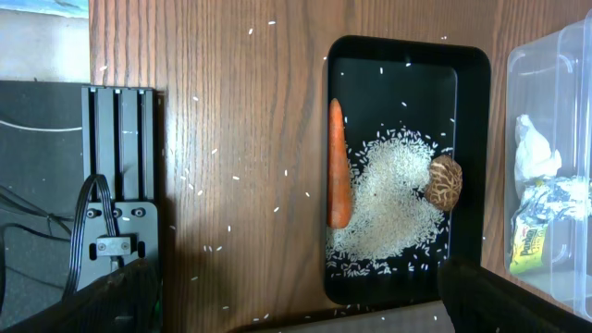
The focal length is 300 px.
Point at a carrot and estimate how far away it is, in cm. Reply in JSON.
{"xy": [339, 191], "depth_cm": 30.9}
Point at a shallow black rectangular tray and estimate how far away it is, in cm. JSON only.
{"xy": [440, 84], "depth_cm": 35.1}
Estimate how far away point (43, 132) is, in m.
0.292
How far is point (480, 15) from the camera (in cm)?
35.9
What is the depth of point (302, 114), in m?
0.322
